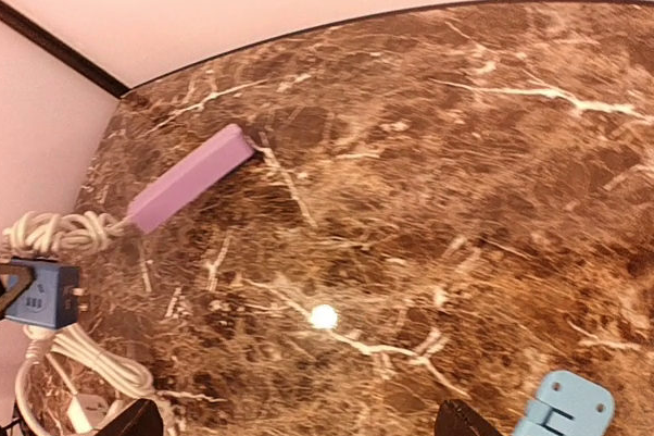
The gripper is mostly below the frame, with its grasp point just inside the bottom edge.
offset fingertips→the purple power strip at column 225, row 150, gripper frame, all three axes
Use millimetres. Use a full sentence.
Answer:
For the tool tip to get to the purple power strip, move it 79 millimetres left, 1 millimetre up and 334 millimetres forward.
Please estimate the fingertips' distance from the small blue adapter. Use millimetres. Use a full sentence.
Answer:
Measured at the fingertips, my distance to the small blue adapter is 290 millimetres.
